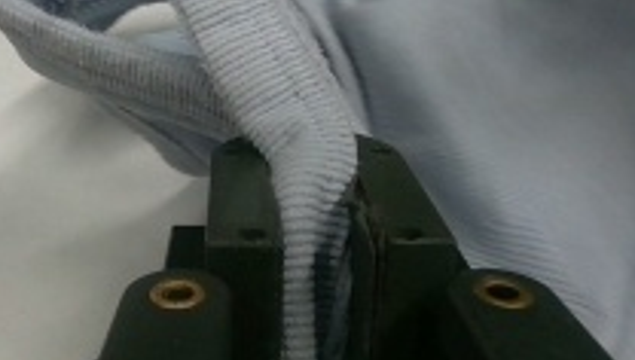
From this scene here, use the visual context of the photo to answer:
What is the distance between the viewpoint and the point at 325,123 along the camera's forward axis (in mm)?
101

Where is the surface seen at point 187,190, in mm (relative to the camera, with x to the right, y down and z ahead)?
(-42, 3, 209)

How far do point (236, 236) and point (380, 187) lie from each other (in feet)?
0.078

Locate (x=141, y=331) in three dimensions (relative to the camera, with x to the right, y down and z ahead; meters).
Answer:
(-0.018, 0.015, 0.064)

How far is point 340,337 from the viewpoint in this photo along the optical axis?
9.0 centimetres

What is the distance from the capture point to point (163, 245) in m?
0.195

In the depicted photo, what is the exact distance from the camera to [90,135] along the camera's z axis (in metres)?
0.216

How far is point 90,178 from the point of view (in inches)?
8.13

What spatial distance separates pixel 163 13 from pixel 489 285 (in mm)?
213

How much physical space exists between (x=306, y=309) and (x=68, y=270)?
123 mm

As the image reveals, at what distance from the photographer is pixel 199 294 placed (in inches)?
2.78

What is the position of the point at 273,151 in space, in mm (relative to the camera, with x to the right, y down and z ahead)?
(-7, -4, 97)

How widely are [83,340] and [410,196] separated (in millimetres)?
121

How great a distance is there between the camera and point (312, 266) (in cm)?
9.0

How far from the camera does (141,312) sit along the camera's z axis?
67 millimetres

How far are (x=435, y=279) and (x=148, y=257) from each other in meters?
0.131

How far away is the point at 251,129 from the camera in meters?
0.097
